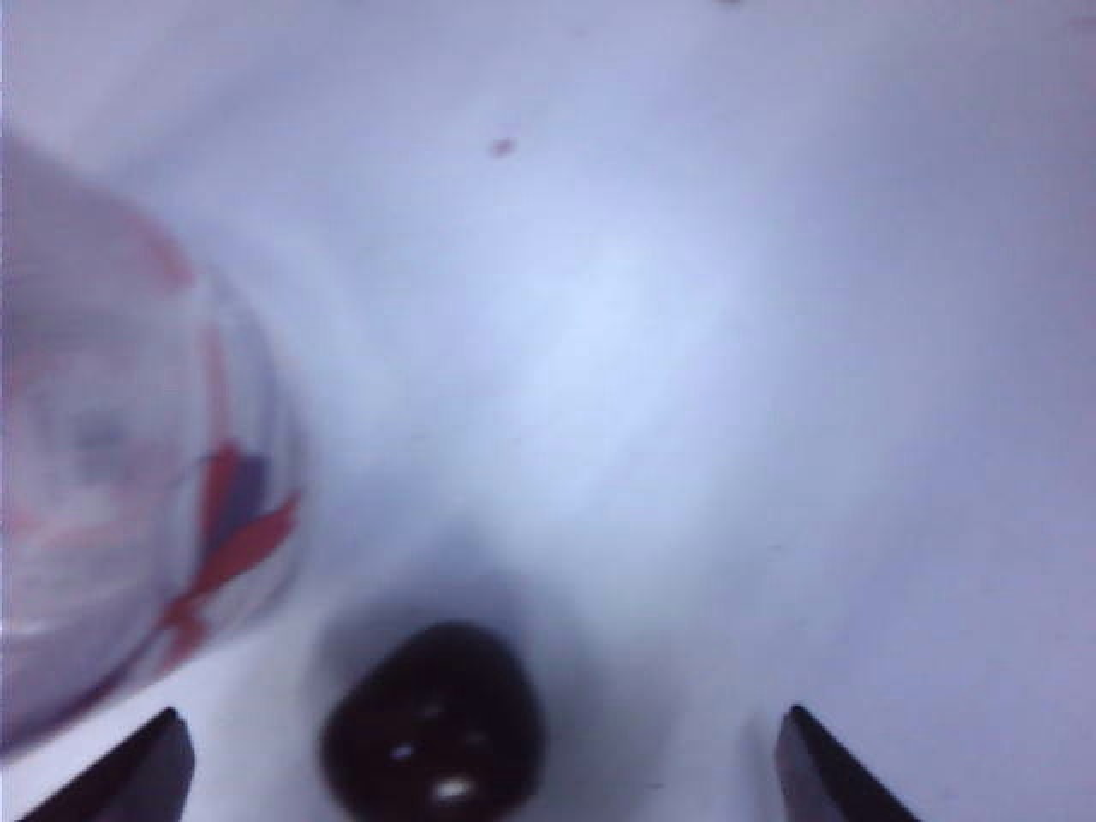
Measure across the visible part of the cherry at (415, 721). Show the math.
True span ≈ 2.9 cm
Edge pixels: (327, 721), (542, 721)
Apparent span = 542 - 327 = 215 px
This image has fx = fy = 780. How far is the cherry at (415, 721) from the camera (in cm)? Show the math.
Distance from the camera = focal length × true span / apparent span = 780 × 2.9 / 215 = 10.5 cm
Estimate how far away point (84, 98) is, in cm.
13.1
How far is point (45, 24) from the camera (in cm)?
13.2
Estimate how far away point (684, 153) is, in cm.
12.7
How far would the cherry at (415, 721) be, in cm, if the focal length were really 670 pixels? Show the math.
Distance from the camera = focal length × true span / apparent span = 670 × 2.9 / 215 = 9.0 cm
